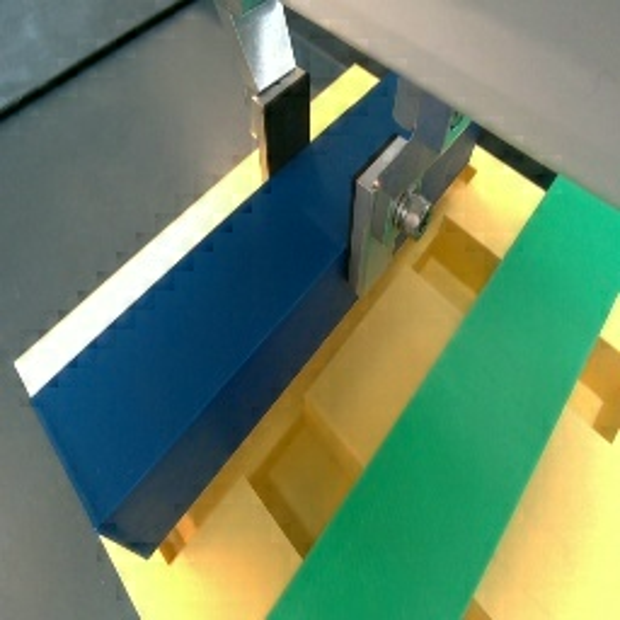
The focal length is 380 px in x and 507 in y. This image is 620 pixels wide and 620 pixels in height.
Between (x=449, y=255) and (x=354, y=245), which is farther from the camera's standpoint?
(x=449, y=255)

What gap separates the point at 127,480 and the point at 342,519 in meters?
0.06

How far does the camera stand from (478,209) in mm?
193

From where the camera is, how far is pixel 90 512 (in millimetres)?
98

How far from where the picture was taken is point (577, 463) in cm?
13.8

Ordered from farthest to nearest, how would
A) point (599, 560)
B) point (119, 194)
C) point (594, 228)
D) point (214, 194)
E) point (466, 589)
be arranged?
point (119, 194) → point (214, 194) → point (594, 228) → point (599, 560) → point (466, 589)

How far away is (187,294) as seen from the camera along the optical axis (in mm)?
127

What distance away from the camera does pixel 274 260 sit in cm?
13.3

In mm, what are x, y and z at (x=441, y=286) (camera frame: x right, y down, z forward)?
(75, -9, 204)

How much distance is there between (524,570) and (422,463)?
49 millimetres

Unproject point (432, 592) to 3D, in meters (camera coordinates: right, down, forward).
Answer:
(0.034, 0.056, 0.099)

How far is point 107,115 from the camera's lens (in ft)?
1.05

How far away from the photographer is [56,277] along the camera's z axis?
24.9cm

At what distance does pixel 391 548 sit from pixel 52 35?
411mm

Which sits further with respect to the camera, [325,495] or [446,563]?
[325,495]

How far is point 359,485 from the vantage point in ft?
0.37

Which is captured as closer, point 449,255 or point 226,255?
point 226,255

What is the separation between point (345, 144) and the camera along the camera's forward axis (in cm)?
16.0

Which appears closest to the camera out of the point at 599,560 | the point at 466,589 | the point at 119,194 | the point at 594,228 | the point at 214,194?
the point at 466,589

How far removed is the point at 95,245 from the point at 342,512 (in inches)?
9.00

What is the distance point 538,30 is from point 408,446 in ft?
0.29

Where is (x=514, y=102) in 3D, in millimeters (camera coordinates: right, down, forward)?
(35, -26, 62)

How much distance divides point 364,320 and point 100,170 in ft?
0.78
